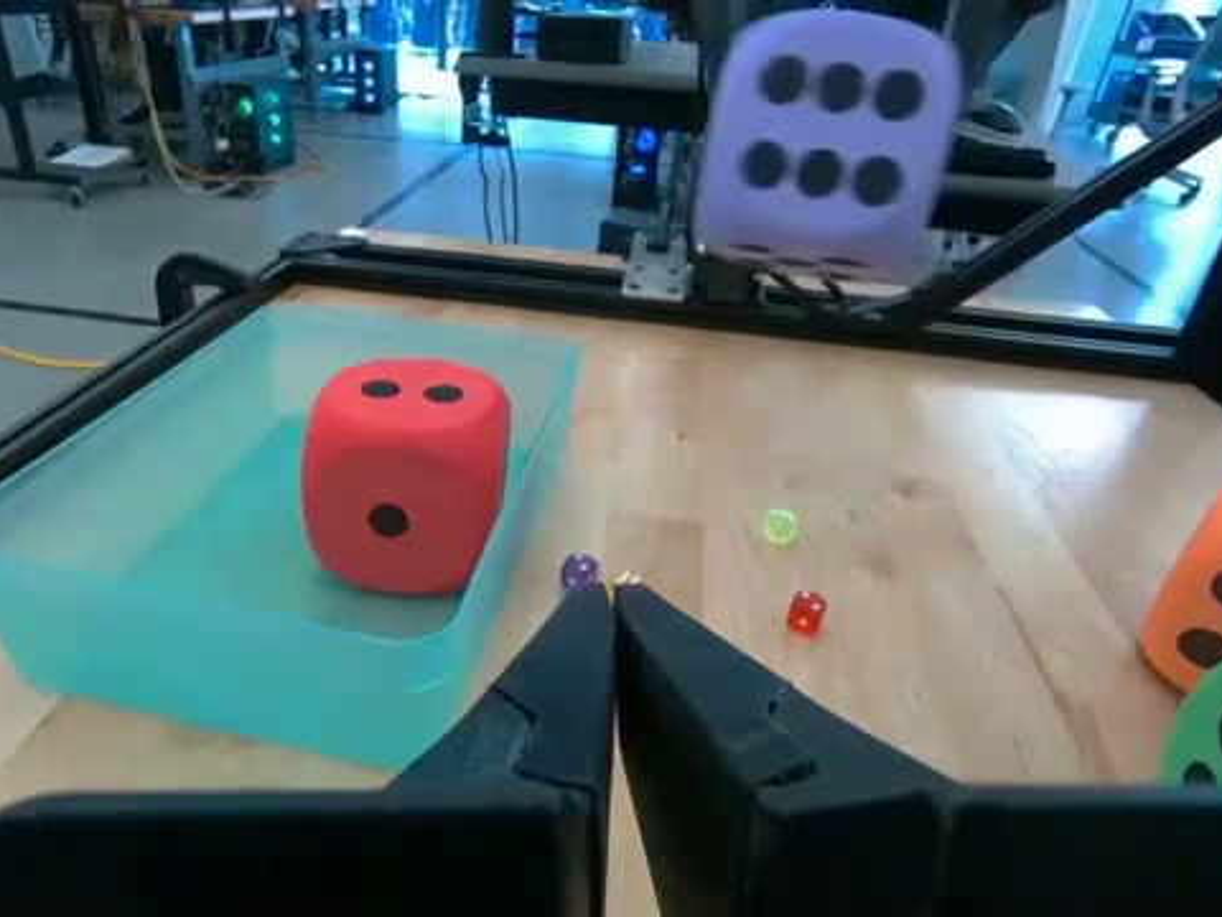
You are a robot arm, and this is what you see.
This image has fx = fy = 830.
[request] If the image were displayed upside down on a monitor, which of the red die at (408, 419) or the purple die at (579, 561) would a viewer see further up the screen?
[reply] the purple die
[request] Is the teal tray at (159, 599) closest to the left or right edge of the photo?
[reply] left
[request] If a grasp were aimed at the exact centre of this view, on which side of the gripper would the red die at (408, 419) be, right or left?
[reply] left
